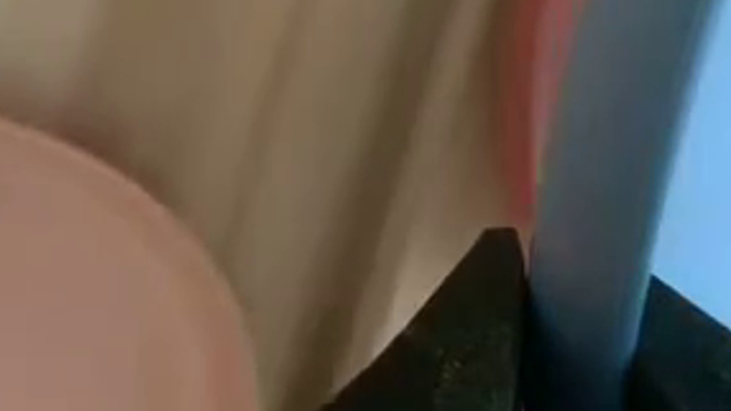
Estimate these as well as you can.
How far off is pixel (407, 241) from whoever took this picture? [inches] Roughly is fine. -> 9 inches or so.
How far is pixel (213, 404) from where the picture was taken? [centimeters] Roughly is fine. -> Roughly 25 centimeters from the viewpoint.
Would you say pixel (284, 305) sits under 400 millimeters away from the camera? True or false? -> True.
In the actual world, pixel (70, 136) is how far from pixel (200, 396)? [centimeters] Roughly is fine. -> Just about 8 centimeters.
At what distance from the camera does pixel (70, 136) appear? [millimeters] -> Estimated at 207 millimeters.
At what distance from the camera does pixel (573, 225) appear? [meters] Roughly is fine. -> Looks like 0.08 meters.
